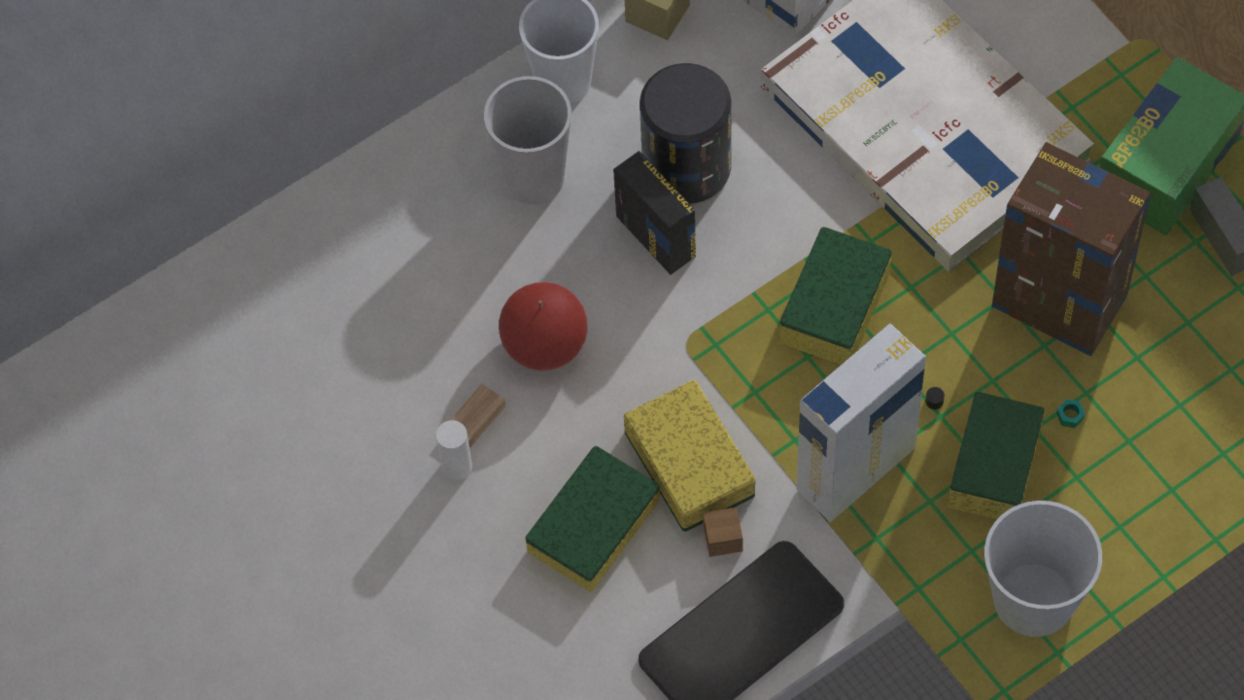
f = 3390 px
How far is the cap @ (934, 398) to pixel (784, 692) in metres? about 0.27 metres
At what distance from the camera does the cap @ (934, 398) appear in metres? about 2.71 metres
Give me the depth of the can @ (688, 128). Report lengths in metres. about 2.72 metres
